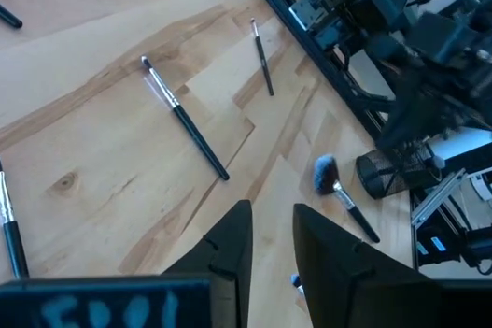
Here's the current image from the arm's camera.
On which side of the gripper's jaws does the cup at pixel (x=394, y=171) appear in the photo, left or right?
right
If the big brush at pixel (x=343, y=196) moves to the left, does it get farther from the gripper? Answer yes or no.
no
Looking at this image, if the gripper moves 7 inches forward, will the fingertips stop short of the cup at pixel (x=394, y=171)? Answer yes or no.
yes
